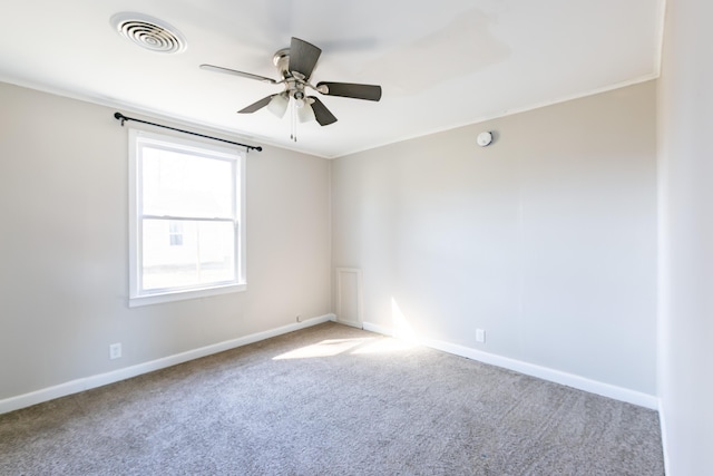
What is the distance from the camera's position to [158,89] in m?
2.62

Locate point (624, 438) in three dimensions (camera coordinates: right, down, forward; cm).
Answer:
(174, 130, 209)

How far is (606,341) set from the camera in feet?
8.61

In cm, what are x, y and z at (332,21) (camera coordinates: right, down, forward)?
(-13, -121, 180)

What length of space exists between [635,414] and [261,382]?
9.72 feet

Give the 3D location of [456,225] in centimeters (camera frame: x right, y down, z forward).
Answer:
(110, -14, 354)

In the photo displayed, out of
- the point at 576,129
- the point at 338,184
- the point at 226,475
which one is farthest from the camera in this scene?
the point at 338,184

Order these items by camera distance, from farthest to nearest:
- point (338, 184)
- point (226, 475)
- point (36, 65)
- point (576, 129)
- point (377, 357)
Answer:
point (338, 184) > point (377, 357) > point (576, 129) > point (36, 65) > point (226, 475)

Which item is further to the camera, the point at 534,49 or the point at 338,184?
the point at 338,184

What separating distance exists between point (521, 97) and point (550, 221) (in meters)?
1.12

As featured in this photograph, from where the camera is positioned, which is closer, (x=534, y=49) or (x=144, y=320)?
(x=534, y=49)

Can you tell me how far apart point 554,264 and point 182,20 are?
129 inches

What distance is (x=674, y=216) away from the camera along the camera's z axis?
1.51 metres

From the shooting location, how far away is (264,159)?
13.4ft

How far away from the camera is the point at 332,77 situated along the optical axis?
2.45 meters

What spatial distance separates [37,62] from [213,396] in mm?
2767

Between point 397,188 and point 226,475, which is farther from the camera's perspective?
point 397,188

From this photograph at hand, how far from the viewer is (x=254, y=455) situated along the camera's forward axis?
77.8 inches

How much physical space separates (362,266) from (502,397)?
2.37 metres

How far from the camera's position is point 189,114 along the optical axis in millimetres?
3182

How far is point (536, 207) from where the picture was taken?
2.98 metres

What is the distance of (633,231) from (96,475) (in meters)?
3.93

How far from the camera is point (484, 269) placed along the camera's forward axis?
3328 millimetres
